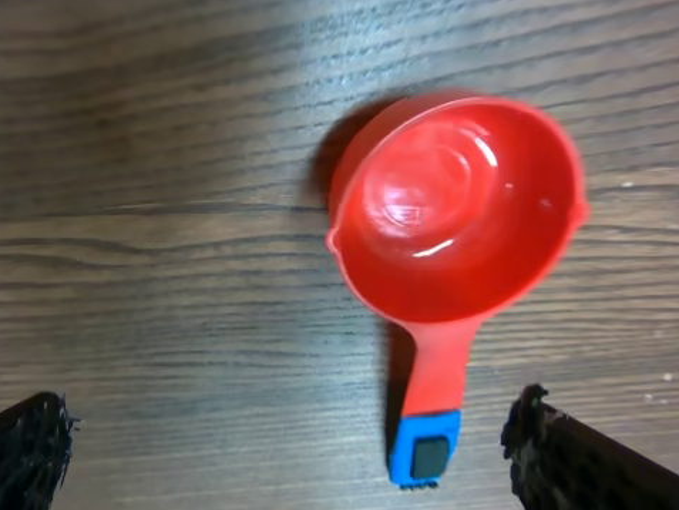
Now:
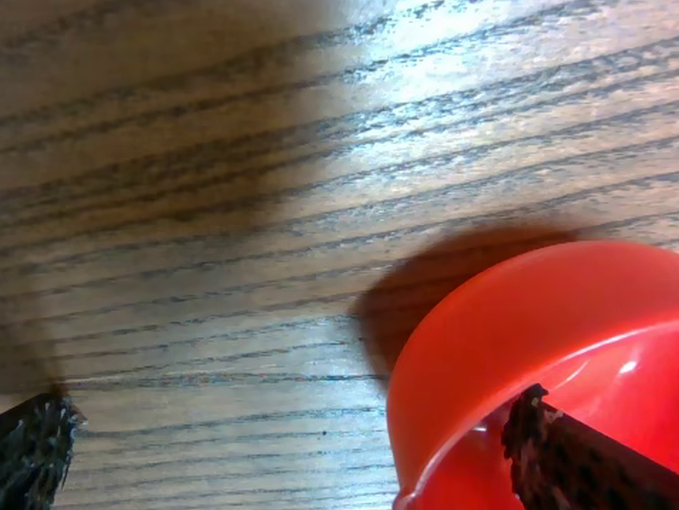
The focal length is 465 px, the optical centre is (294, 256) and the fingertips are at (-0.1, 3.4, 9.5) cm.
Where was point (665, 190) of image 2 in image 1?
[503, 74]
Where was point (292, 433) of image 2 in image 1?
[271, 253]
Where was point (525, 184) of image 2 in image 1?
[413, 69]
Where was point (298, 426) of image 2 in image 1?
[275, 247]
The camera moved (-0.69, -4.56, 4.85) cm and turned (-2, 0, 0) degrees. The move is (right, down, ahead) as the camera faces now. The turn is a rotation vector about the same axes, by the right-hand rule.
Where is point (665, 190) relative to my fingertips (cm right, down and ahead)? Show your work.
Match in image 1: (503, 74)
Lens distortion: small
With the camera's turn undone = (503, 74) rotated by (2, 0, 0) degrees = (506, 55)
Shift in x = 506 - 665 = -159 px
Pixels from centre = 506 - 294 = 212 px
Depth = (focal length * move right - pixels from centre * move ahead) / shift = (465 * (-0.69) - 212 * 4.85) / (-159) = (-320.85 - 1028.2) / (-159) = -1349.05 / (-159) = 8.5 cm
Right of the camera = (x - centre x) * depth / focal length = (665 - 294) * 8.5 / 465 = 6.8 cm
Down from the camera = (y - centre y) * depth / focal length = (190 - 256) * 8.5 / 465 = -1.2 cm
From the fingertips = (right, down, depth) - fingertips = (6.8, -1.2, 8.5) - (-0.1, 3.4, 9.5) = (6.9, -4.6, -1.0) cm
Between the fingers? no
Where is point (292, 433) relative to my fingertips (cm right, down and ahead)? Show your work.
Match in image 1: (271, 253)
Lens distortion: small
With the camera's turn undone = (271, 253) rotated by (2, 0, 0) degrees = (271, 237)
Shift in y = 237 - 433 = -196 px
Pixels from centre = 237 - 256 = -19 px
Depth = (focal length * move down - pixels from centre * move ahead) / shift = (465 * (-4.56) - (-19) * 4.85) / (-196) = (-2120.4 - (-92.15)) / (-196) = -2028.25 / (-196) = 10.3 cm
Right of the camera = (x - centre x) * depth / focal length = (292 - 294) * 10.3 / 465 = 0.0 cm
Down from the camera = (y - centre y) * depth / focal length = (433 - 256) * 10.3 / 465 = 3.9 cm
From the fingertips = (right, down, depth) - fingertips = (0.0, 3.9, 10.3) - (-0.1, 3.4, 9.5) = (0.1, 0.5, 0.8) cm
Between the fingers? maybe
